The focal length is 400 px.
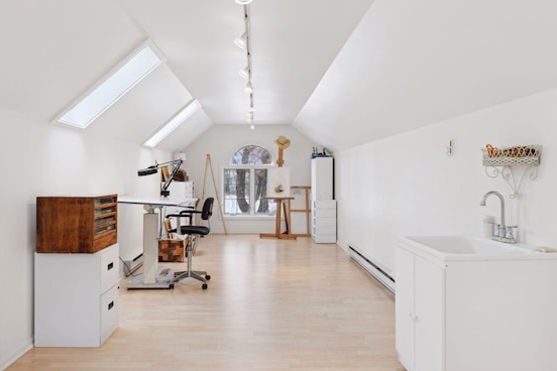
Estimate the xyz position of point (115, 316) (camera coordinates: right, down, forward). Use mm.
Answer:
(-1499, 1201, 3619)

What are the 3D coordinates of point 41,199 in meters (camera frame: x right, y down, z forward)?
(-1.96, 0.11, 3.22)

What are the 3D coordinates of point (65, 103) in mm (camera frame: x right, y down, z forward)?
(-1910, -736, 3483)

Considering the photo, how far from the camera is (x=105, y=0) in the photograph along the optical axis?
2623mm

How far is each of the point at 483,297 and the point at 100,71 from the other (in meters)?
3.37

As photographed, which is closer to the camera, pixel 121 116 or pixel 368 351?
pixel 368 351

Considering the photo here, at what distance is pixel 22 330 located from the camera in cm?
312

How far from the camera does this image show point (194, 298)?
456cm

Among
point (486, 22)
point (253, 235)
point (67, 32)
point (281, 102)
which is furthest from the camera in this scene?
point (253, 235)

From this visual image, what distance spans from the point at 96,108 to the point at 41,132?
3.42 feet

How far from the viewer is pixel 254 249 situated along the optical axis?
25.2ft

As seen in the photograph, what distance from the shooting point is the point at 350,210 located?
7.35m

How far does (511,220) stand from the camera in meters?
2.77

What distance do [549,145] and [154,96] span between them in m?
4.26

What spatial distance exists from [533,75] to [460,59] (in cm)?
46

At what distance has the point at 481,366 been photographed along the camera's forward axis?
2.29 meters

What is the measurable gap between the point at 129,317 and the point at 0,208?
171 centimetres

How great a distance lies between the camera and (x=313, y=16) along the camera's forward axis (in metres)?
3.05

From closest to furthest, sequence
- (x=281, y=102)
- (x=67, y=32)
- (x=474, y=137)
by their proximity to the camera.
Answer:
(x=67, y=32) < (x=474, y=137) < (x=281, y=102)

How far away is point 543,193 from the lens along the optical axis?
8.05 ft

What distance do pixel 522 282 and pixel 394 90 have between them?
2.11m

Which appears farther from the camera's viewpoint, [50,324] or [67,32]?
[50,324]

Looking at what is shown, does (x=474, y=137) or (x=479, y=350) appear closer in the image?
(x=479, y=350)
